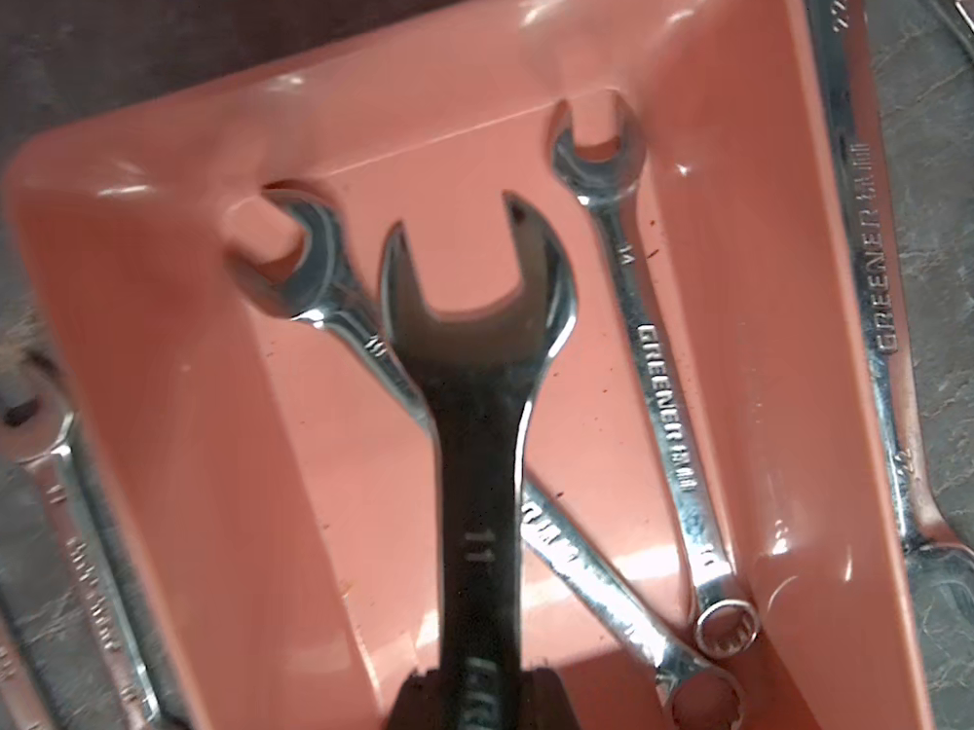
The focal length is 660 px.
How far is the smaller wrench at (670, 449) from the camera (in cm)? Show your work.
Actual size ≈ 16.5 cm
Edge pixels: (599, 160), (721, 658)
Size in pixels = √((721 - 599)² + (658 - 160)²) = 513 px
Distance from the camera = focal length × actual size / size in pixels = 660 × 16.5 / 513 = 21.2 cm
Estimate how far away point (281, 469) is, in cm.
20.7
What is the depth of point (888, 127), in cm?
21.4
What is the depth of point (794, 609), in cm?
20.7
